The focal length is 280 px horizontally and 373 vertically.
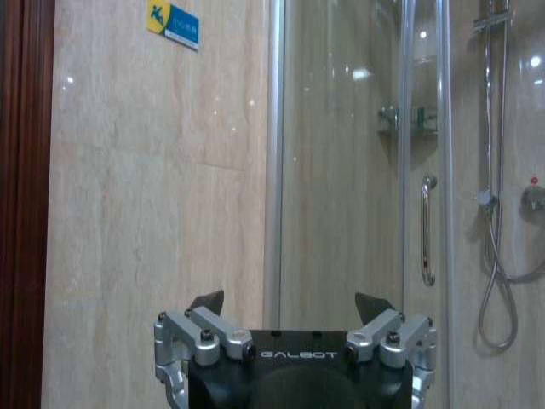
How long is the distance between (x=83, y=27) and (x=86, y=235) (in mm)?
297

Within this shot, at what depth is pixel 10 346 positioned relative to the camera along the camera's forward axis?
43.7 cm

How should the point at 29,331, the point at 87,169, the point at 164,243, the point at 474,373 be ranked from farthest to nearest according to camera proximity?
1. the point at 474,373
2. the point at 164,243
3. the point at 87,169
4. the point at 29,331

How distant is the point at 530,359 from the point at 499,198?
0.416 metres

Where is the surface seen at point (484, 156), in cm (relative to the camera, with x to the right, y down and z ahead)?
(80.2, -14.9, 106.0)

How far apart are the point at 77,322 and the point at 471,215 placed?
127.3 cm

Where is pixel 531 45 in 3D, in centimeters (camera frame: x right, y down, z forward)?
(90.9, -43.3, 98.2)

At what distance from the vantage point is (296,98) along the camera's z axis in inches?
30.20

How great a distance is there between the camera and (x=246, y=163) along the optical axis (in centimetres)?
75.0

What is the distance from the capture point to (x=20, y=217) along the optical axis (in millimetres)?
448

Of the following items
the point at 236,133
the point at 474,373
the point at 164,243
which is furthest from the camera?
the point at 474,373

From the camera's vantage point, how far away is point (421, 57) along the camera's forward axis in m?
0.507

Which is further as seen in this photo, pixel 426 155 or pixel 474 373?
pixel 474 373

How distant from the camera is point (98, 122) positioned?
53.5cm

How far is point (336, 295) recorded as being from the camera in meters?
0.647

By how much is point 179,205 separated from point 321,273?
1.183 feet

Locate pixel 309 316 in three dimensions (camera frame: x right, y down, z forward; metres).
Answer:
(0.084, 0.208, 0.704)

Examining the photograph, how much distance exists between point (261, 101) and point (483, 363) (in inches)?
41.70

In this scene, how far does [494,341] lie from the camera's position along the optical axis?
99.2 centimetres

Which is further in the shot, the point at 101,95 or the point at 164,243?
the point at 164,243

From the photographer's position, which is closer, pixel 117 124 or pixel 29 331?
pixel 29 331

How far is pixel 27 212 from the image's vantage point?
17.79 inches

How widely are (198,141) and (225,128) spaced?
80 mm
